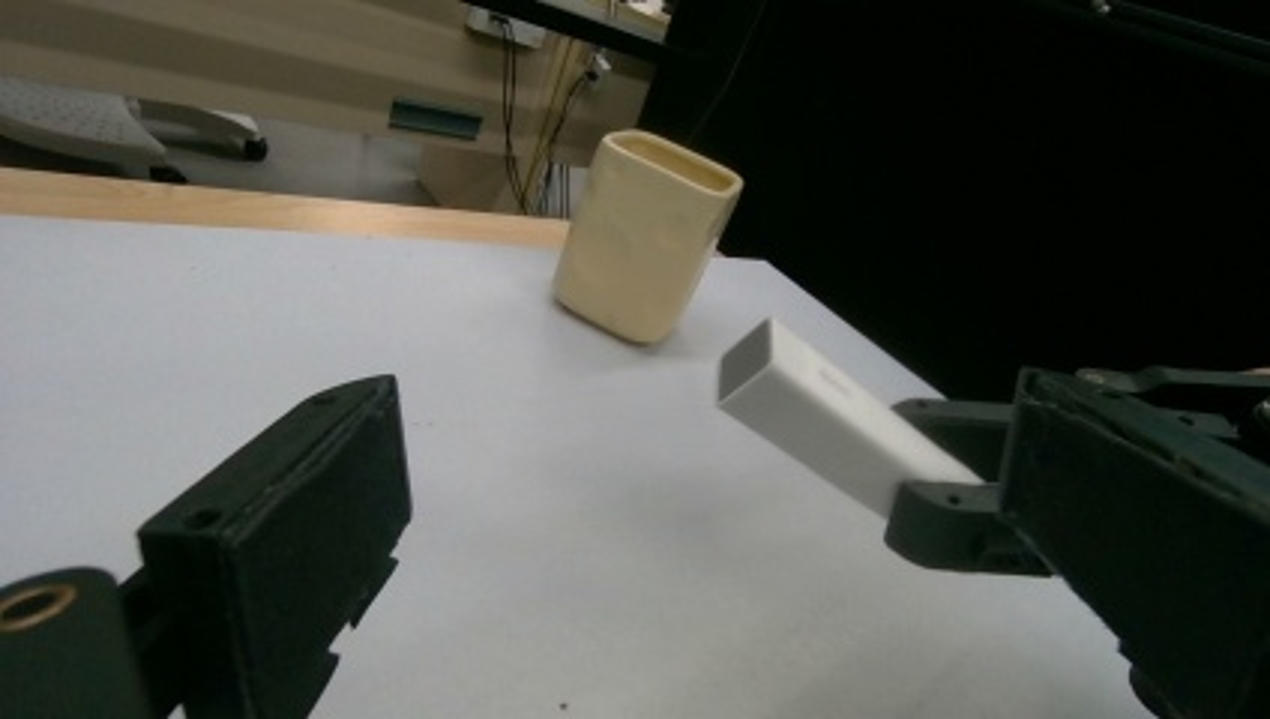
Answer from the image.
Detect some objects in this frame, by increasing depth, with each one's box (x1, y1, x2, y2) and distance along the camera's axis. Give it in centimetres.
white rectangular box: [719, 318, 982, 518]; 14.4 cm
cream ceramic cup: [554, 129, 743, 345]; 37.0 cm
gray office chair: [0, 78, 267, 183]; 141.8 cm

